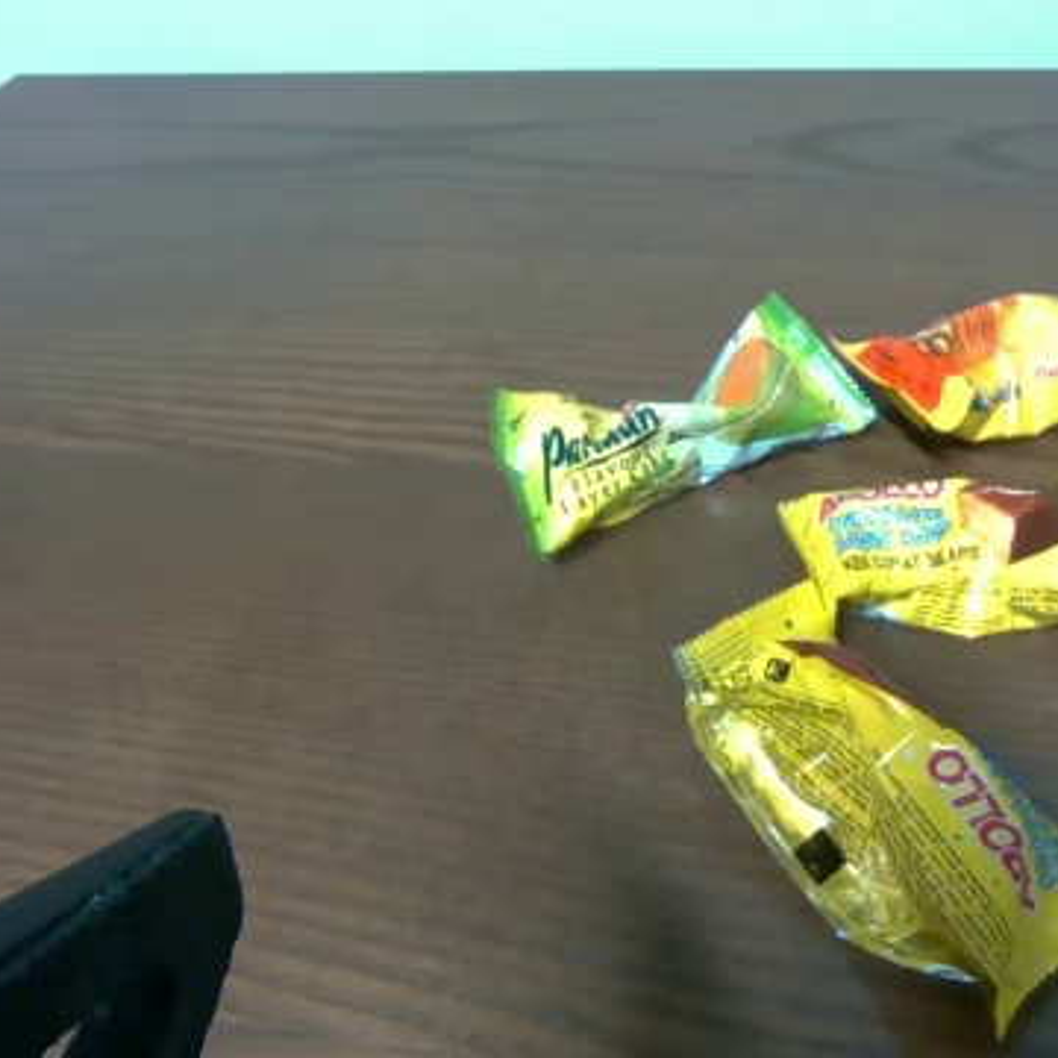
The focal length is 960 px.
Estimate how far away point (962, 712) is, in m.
0.255
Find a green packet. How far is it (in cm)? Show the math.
Position in the image: (595, 459)
Endpoints: (509, 479), (828, 350)
Span in the image = √((828 - 509)² + (479 - 350)²) = 344 px
True span ≈ 11.3 cm
Depth = focal length · true span / span in the image = 960 · 11.3 / 344 = 31.5 cm
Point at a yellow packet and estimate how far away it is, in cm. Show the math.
Position in the image: (941, 871)
Endpoints: (700, 636), (1047, 978)
Span in the image = √((1047 - 700)² + (978 - 636)²) = 487 px
True span ≈ 10.5 cm
Depth = focal length · true span / span in the image = 960 · 10.5 / 487 = 20.7 cm
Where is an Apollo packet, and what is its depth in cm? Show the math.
Position in the image: (1033, 357)
Endpoints: (1013, 295), (1048, 428)
Span in the image = √((1048 - 1013)² + (428 - 295)²) = 138 px
True span ≈ 4.6 cm
Depth = focal length · true span / span in the image = 960 · 4.6 / 138 = 32.0 cm
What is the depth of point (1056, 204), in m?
0.434
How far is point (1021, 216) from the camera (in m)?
0.428
